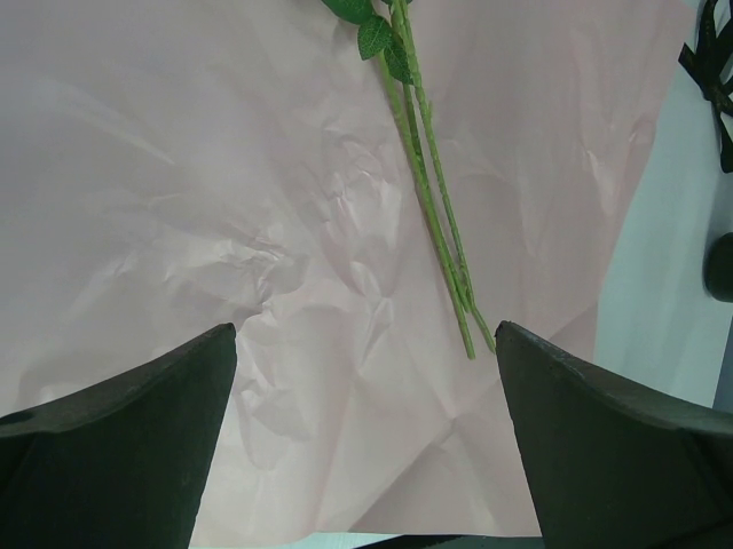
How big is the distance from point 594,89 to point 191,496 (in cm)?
45.1

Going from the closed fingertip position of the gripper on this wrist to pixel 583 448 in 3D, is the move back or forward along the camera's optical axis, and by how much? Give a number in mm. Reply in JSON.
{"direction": "back", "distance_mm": 60}

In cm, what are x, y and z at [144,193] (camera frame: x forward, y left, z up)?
(21.9, 11.1, 4.1)

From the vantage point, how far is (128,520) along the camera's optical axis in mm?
83

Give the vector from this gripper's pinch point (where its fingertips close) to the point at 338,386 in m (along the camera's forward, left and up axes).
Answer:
(0.146, 0.019, -0.054)

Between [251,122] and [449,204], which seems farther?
[449,204]

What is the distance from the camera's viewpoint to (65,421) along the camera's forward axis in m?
0.071

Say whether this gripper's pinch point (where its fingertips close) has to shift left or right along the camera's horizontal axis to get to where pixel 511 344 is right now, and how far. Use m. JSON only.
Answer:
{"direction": "right", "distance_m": 0.044}

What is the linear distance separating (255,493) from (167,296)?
0.431ft

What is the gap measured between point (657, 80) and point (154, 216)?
50.4 cm

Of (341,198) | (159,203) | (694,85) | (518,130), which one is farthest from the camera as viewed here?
(694,85)

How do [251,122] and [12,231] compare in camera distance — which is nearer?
[12,231]

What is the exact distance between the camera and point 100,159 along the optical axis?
0.678 feet

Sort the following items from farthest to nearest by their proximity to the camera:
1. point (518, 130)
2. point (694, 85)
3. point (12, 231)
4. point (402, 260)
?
point (694, 85)
point (518, 130)
point (402, 260)
point (12, 231)

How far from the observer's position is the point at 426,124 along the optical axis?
0.291 meters

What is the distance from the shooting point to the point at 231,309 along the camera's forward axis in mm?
249

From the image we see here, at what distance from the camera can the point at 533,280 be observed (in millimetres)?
397

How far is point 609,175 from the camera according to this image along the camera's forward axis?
17.23 inches

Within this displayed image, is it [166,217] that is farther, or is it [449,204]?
[449,204]

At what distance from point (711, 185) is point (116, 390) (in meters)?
0.711

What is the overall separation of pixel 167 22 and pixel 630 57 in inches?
16.62

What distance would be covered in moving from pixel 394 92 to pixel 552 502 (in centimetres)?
25.6

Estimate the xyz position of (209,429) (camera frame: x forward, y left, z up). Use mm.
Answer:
(124, 45, -42)

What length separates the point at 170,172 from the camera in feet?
0.734

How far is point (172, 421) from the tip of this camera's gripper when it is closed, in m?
0.066

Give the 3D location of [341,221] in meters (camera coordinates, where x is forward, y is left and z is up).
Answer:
(0.282, 0.018, 0.036)

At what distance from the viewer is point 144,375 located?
3.85 inches
